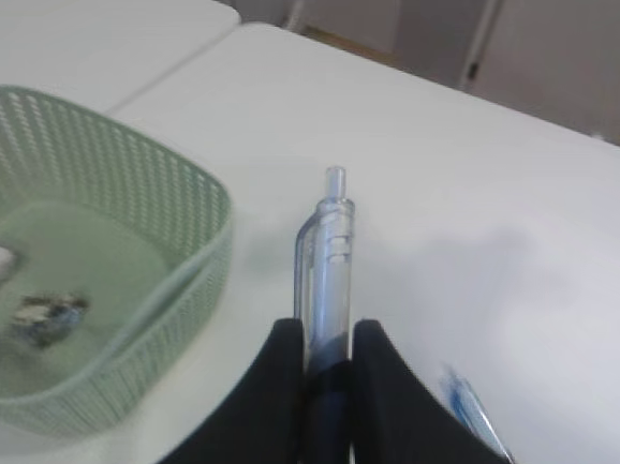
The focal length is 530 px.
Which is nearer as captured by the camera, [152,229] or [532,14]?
[152,229]

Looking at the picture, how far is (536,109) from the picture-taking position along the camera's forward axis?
51.83 inches

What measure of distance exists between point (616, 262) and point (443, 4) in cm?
115.3

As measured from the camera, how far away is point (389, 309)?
345 millimetres

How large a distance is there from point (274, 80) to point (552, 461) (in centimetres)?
38.1

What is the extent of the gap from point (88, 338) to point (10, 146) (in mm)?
148

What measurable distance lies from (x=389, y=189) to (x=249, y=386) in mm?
338

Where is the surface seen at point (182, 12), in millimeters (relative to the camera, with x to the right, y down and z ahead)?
(-139, -241, 579)

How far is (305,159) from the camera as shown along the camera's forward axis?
1.423 feet

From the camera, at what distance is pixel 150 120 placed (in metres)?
0.459

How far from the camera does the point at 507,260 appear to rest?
14.69 inches

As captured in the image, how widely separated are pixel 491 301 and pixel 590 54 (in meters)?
1.043

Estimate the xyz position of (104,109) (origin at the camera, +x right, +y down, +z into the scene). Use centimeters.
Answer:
(-18.0, -10.8, 46.7)

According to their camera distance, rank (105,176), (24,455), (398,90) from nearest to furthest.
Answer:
(24,455) → (105,176) → (398,90)

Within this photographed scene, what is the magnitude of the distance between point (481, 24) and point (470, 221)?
982 millimetres

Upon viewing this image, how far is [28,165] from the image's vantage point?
379 millimetres

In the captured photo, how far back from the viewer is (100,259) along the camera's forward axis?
0.362 m

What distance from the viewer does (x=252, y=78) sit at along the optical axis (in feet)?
1.651

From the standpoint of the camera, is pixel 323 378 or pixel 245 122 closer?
pixel 323 378

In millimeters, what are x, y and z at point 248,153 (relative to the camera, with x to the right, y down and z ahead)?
(-51, -65, 436)

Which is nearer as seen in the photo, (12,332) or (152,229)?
(12,332)

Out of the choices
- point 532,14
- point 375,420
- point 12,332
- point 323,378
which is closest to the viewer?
point 375,420

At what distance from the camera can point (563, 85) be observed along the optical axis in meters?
1.237
